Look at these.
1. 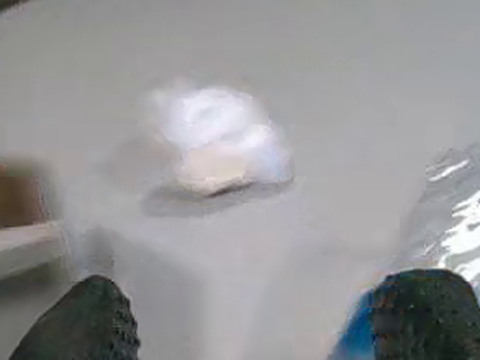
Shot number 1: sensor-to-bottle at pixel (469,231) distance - 25.9 cm
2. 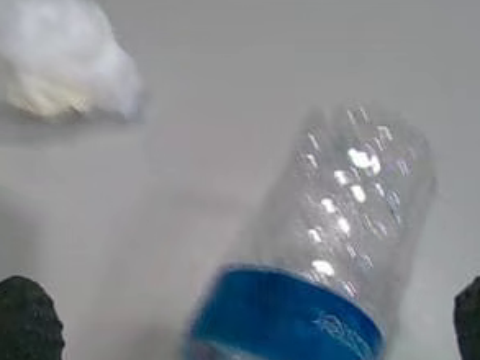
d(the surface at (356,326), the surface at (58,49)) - 16.6 cm
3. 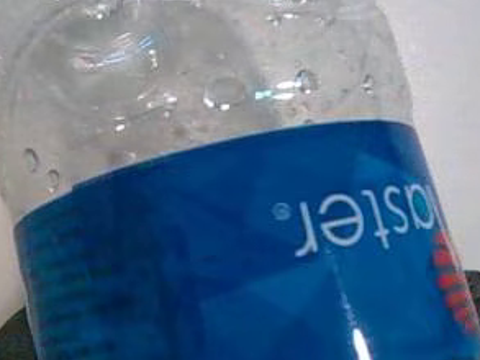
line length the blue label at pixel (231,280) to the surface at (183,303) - 0.5 cm
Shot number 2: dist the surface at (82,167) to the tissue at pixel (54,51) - 4.7 cm
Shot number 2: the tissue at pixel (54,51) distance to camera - 26.9 cm
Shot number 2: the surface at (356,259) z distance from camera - 21.8 cm
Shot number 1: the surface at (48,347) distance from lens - 7.4 cm
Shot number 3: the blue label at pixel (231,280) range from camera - 6.2 cm
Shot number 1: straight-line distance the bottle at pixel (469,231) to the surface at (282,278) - 7.5 cm
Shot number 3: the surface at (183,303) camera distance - 6.2 cm
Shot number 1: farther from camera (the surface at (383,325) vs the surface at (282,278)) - the surface at (282,278)
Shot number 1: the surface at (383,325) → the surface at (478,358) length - 2.8 cm
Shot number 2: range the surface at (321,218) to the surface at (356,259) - 1.8 cm
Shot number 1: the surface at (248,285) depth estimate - 28.0 cm
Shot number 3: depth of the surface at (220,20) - 7.7 cm
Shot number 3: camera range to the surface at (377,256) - 6.6 cm
